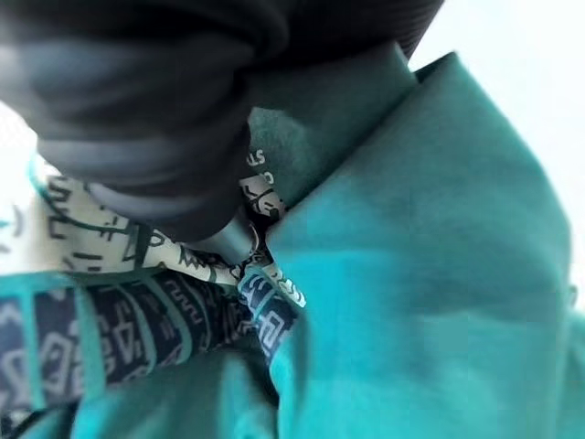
[request] Please report the distance between the lens and point (82, 351).
a: 12.6 centimeters
b: 8.3 centimeters
[reply] b
[request] Give me the range from the camera to point (481, 369).
a: 4.7 centimeters
b: 2.4 centimeters
c: 9.6 centimeters
[reply] c
[request] From the camera, how far is point (504, 249)?
a: 10.2 centimeters
b: 6.9 centimeters
[reply] a
[request] Say how far point (481, 369) is from point (481, 208).
a: 5.5 centimeters
b: 20.6 centimeters
c: 8.5 centimeters
d: 13.2 centimeters
[reply] a
[request] is point (506, 199) closer than 20 centimeters to the camera
a: Yes
b: No
[reply] a
